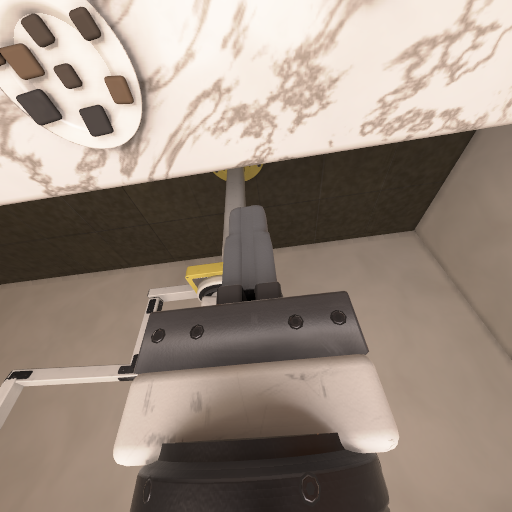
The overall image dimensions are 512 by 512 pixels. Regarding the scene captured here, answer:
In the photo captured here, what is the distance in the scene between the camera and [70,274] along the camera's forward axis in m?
2.144

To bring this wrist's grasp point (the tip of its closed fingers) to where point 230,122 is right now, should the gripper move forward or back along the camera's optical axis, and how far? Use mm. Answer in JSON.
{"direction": "forward", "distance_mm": 207}

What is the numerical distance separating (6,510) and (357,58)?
2352 millimetres

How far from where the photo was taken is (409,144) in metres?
1.310

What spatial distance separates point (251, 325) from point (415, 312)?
183.6 cm

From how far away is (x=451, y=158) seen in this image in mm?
1397

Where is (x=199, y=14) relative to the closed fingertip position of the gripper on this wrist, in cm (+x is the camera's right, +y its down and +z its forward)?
(-6.2, -25.9, 11.9)

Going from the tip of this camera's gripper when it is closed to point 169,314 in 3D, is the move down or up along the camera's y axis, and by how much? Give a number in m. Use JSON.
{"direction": "down", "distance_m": 0.044}

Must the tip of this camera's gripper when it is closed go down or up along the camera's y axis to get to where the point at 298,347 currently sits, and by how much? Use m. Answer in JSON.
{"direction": "down", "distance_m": 0.050}

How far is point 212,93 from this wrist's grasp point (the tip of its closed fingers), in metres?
0.282

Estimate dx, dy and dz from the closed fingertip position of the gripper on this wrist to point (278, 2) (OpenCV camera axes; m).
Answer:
(0.030, -0.268, 0.115)

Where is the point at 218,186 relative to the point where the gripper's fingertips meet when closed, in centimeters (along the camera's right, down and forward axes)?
(-25.5, -45.8, 133.4)

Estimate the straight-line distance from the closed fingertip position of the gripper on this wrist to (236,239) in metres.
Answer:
0.029

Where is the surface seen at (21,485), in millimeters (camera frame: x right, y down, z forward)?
(-1316, 1288, 1185)

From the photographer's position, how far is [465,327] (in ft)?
4.511

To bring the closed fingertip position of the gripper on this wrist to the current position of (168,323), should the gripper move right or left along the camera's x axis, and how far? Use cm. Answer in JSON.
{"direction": "left", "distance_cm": 2.5}

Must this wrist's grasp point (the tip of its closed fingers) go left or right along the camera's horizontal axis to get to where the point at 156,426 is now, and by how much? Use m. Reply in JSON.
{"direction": "left", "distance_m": 0.020}

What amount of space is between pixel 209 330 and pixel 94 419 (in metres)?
1.910

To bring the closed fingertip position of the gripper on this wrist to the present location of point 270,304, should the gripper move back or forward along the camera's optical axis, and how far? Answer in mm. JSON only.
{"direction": "back", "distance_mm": 58}

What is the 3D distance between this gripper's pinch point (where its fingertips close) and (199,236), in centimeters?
177.3
